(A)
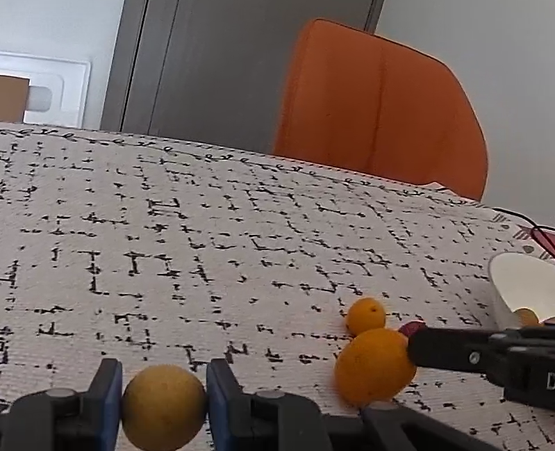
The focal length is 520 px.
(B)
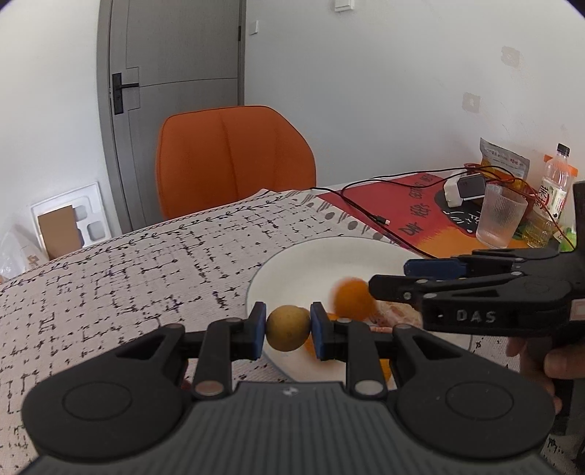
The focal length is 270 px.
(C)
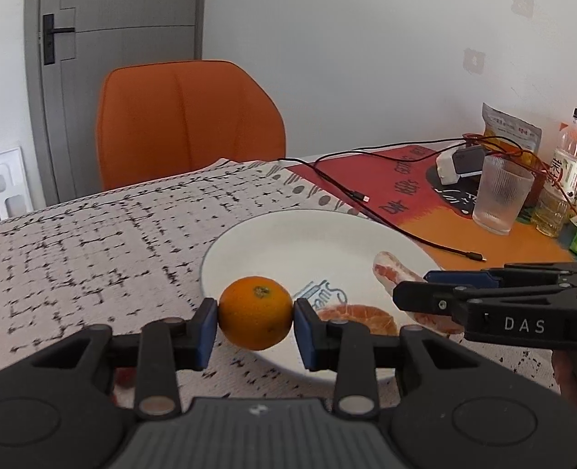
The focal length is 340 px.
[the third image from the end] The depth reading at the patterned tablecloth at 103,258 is 0.9 feet.
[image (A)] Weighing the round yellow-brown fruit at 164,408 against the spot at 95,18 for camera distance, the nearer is the round yellow-brown fruit at 164,408.
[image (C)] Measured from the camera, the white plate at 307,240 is 1.1 feet away.
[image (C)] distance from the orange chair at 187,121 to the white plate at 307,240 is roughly 1.8 feet
